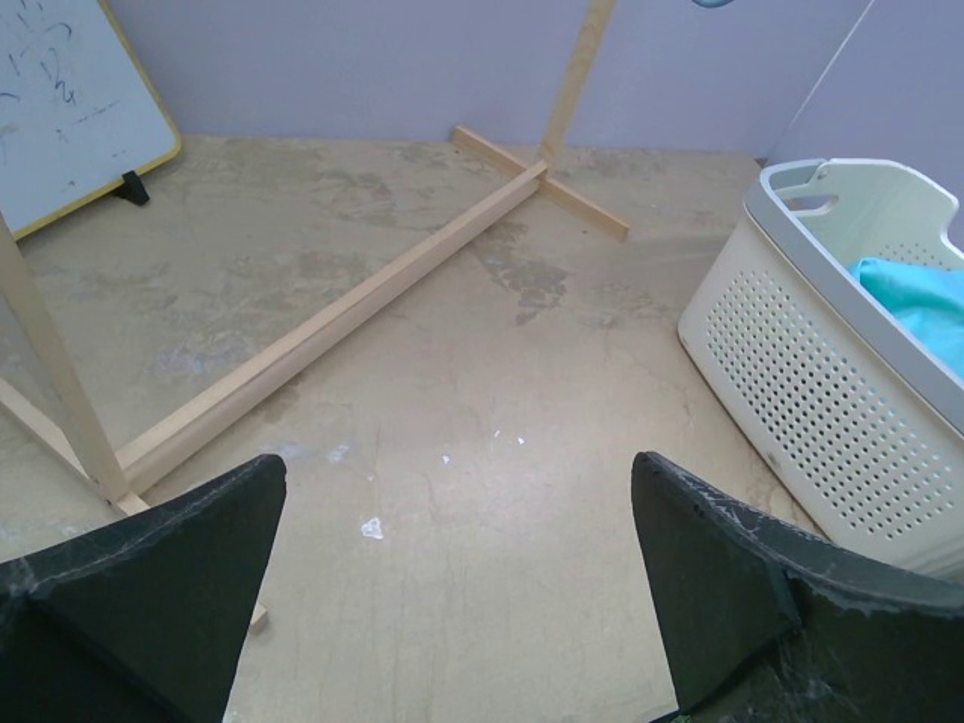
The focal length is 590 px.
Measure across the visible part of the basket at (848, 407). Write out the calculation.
Real span ~ 35.2 cm
Edge pixels: (821, 160), (821, 527)
Apparent span = 527 - 160 = 367 px
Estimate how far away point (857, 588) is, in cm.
6.6
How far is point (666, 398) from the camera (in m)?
0.59
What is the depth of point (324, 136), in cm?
73.6
